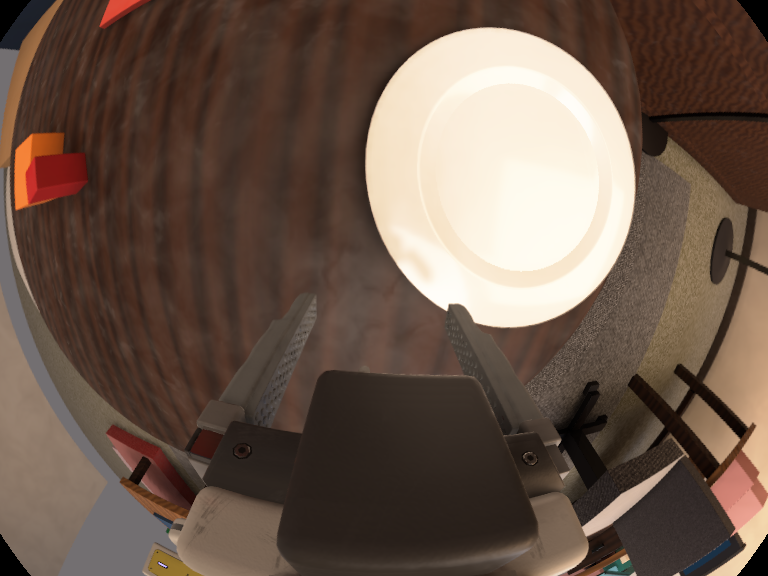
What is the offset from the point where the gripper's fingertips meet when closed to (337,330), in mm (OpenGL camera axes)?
(-40, -23, -69)

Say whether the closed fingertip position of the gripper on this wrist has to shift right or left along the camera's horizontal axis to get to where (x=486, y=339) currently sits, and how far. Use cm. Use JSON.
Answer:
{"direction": "right", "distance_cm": 5.1}

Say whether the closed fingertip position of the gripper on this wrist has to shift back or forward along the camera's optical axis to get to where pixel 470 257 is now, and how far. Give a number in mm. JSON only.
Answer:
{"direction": "forward", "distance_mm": 39}

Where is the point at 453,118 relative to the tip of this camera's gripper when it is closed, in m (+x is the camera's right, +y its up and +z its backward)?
(0.052, 0.138, -0.003)

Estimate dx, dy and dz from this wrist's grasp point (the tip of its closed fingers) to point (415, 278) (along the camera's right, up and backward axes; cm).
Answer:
(2.5, 2.1, -4.0)

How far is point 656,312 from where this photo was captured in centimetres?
77.2

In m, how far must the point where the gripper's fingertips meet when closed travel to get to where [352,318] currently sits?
0.071

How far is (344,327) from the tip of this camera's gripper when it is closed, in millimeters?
78

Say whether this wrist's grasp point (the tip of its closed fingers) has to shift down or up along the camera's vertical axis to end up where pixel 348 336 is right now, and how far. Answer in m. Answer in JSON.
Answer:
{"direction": "down", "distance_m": 0.029}

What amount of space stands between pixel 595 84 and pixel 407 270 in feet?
0.814

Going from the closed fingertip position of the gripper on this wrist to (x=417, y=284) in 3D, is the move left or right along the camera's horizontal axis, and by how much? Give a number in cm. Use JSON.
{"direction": "right", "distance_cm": 2.7}

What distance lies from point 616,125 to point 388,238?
24.4 cm

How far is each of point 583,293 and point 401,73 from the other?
0.246 meters

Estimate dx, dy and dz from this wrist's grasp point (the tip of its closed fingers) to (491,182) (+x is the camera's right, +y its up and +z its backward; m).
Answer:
(0.083, 0.095, -0.020)

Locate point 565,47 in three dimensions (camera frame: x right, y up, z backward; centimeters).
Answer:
(16.6, 22.0, -14.2)

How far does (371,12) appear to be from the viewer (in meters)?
0.140

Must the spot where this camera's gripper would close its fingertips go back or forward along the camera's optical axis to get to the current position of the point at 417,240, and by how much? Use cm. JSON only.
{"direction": "forward", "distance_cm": 3.0}

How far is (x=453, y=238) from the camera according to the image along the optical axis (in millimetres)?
202

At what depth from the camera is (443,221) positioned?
19.7 cm

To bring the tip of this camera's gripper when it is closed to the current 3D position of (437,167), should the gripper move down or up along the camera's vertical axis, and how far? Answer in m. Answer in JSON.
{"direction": "up", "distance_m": 0.102}
